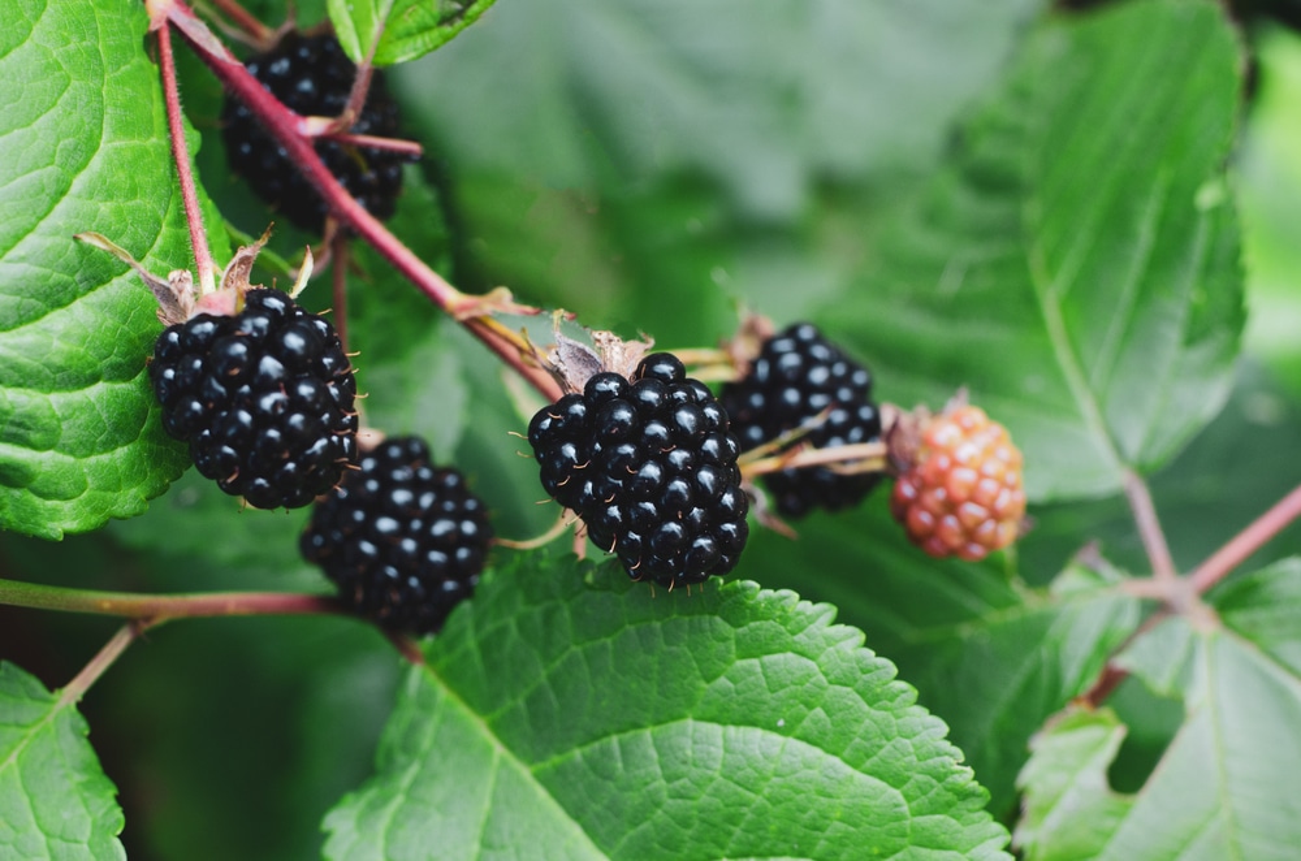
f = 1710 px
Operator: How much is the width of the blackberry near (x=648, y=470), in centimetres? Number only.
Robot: 2
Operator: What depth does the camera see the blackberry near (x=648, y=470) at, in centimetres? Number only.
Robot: 15
